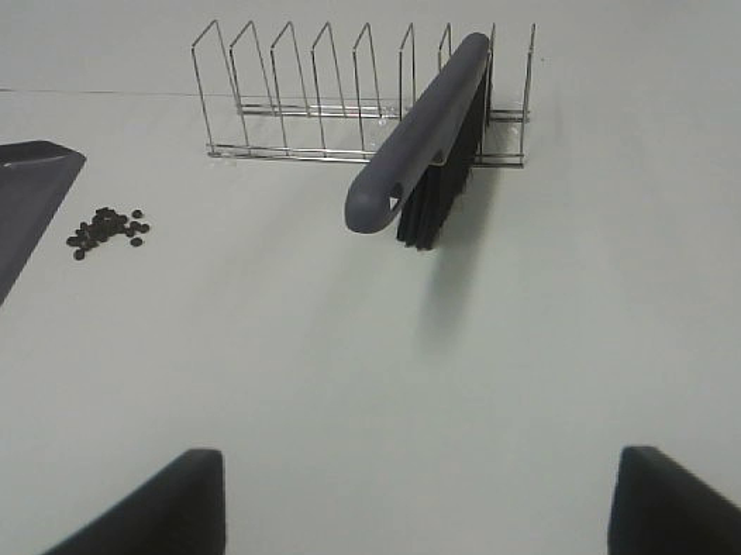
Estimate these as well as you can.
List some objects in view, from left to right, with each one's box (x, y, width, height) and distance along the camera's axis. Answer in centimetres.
- metal wire rack: [192, 20, 343, 148]; 68.9 cm
- black brush: [345, 34, 145, 215]; 45.1 cm

